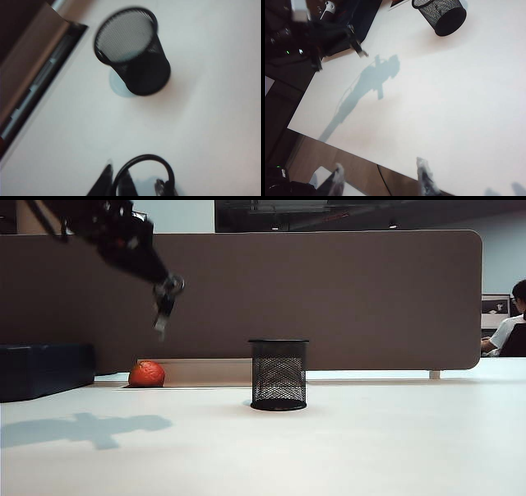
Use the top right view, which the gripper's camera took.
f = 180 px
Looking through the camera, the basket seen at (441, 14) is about 426 millimeters away.
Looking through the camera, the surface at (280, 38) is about 356 millimeters away.
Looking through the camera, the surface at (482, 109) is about 306 millimeters away.
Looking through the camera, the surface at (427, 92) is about 405 millimeters away.
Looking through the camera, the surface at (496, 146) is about 269 millimeters away.
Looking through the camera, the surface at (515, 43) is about 320 millimeters away.
